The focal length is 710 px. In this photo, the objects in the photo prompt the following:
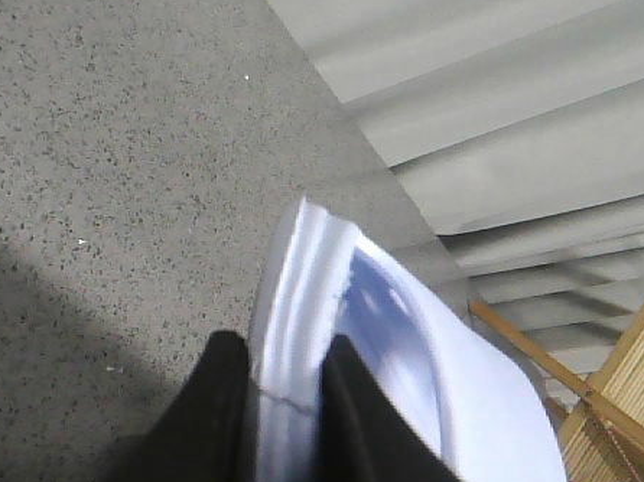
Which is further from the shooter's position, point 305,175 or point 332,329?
point 305,175

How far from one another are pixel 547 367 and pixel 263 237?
546 mm

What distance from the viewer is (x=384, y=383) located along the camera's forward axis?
0.518 ft

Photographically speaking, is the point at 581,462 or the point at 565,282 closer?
the point at 581,462

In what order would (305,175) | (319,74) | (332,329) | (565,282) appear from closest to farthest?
(332,329), (305,175), (319,74), (565,282)

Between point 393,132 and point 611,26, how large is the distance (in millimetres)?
231

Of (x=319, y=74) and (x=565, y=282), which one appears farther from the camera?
(x=565, y=282)

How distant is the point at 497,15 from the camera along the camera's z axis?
625 mm

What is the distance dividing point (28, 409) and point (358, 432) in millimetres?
246

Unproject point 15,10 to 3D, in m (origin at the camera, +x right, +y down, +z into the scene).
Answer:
(-0.147, -0.110, 0.327)

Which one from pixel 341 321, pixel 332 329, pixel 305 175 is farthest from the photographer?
pixel 305 175

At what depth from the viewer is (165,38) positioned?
1.458 ft

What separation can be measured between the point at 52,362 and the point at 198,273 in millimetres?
128

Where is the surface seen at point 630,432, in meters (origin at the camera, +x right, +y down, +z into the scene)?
(0.350, 0.216, 0.863)

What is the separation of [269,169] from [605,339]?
901mm

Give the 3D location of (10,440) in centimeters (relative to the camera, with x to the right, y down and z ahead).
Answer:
(-12.2, 7.8, 28.3)

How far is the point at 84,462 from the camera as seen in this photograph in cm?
31.6

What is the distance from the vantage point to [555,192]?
870mm

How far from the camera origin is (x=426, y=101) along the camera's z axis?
2.455 ft

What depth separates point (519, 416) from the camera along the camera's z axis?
0.175m

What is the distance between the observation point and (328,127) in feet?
2.235

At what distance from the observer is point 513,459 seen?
0.535 ft

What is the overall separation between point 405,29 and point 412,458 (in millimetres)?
613
